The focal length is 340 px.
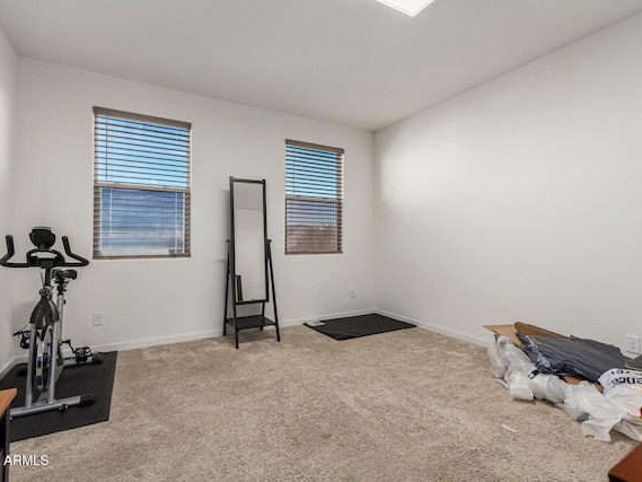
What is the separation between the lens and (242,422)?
2091 mm

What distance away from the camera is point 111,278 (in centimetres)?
343

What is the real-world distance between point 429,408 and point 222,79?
348 centimetres

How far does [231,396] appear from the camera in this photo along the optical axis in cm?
244

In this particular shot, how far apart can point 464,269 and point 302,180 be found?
91.9 inches

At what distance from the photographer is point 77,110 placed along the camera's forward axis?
3314 millimetres

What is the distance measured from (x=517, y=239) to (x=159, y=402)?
330cm

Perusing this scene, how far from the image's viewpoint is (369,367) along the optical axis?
2978 millimetres

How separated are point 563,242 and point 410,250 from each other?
6.07 feet

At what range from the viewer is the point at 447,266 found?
394cm

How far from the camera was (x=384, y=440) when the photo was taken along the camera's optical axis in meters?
1.88

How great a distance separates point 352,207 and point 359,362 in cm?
248

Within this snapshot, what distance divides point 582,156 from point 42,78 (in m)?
4.79

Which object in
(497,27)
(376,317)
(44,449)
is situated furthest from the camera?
(376,317)

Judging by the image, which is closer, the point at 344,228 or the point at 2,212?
the point at 2,212

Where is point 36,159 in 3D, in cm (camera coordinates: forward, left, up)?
(318, 260, 74)

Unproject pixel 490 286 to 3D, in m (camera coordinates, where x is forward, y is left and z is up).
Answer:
(3.46, -1.75, -0.46)

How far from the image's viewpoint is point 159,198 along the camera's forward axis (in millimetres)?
3721

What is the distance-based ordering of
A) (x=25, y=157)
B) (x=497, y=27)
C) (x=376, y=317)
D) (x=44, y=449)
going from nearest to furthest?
(x=44, y=449) < (x=497, y=27) < (x=25, y=157) < (x=376, y=317)

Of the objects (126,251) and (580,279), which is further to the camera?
(126,251)

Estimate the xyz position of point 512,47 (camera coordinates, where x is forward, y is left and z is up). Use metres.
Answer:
(2.85, -1.64, 1.64)

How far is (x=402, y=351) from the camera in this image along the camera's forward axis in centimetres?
339
